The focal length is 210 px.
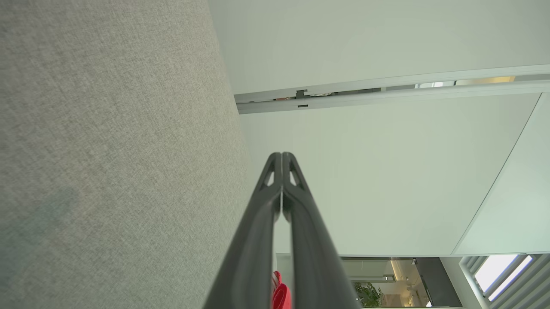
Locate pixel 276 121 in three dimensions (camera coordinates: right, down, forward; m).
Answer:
(0.003, -0.092, 0.750)

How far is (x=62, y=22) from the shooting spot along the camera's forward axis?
118 mm

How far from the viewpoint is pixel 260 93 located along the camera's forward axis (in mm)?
694

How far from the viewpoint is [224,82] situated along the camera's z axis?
34.3 centimetres

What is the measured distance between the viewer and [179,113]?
0.22 meters

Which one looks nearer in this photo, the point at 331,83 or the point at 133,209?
the point at 133,209

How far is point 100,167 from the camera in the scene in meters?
0.14

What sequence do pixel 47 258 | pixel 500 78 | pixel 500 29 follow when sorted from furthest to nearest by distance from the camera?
1. pixel 500 78
2. pixel 500 29
3. pixel 47 258

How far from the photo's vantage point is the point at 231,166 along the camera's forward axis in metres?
0.34

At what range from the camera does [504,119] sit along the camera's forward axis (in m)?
0.69

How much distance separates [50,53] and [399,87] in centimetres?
78.4

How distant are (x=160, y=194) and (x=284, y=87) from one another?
0.56 metres

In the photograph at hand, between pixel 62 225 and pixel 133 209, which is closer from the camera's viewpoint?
pixel 62 225

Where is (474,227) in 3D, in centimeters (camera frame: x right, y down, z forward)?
(100.0, 40.4, 101.0)

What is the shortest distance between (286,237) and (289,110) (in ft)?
2.24

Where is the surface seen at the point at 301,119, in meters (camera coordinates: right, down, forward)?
(0.090, -0.100, 0.738)

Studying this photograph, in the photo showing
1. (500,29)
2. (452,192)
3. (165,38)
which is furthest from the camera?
(452,192)

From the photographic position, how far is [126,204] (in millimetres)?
156

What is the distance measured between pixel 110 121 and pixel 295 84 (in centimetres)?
58.0

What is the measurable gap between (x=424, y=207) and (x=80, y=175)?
1178 mm

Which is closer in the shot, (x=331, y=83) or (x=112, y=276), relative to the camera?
(x=112, y=276)

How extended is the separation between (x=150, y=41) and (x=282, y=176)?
19.0cm

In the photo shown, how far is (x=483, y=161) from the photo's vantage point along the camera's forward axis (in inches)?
31.06
